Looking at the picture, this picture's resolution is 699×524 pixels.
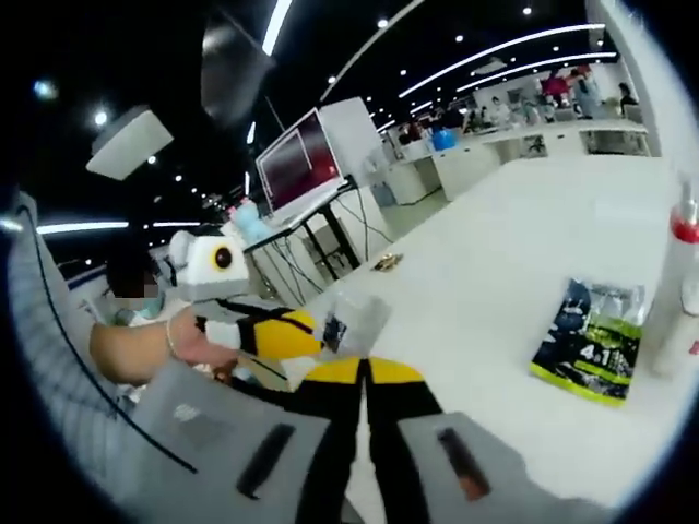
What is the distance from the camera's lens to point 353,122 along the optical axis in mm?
4291

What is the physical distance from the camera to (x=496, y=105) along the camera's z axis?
12.484 ft

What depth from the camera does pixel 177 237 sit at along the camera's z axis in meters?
0.179

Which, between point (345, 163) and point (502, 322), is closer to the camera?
point (502, 322)

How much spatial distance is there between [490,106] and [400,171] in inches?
130.39

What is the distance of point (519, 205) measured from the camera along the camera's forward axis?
448mm

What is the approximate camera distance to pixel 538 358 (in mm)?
155

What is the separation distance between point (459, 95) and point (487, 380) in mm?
6284

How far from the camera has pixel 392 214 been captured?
367.6 cm

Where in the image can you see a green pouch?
[588, 338]

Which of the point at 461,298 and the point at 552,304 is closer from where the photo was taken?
the point at 552,304

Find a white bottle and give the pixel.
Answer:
(675, 287)

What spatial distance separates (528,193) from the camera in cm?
47.9

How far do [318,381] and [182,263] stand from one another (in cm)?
19.9

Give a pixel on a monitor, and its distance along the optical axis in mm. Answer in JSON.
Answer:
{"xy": [297, 163], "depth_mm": 656}

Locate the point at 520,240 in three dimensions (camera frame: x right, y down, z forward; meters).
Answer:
(0.280, -0.028, 0.335)

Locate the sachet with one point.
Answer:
(351, 320)

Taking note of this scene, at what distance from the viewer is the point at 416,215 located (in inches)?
122.70

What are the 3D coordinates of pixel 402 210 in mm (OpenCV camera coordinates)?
(657, -757, 3655)

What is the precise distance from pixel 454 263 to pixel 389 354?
0.204 metres

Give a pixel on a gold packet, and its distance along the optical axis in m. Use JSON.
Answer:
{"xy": [384, 261], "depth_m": 0.512}

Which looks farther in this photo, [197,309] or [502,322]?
[502,322]
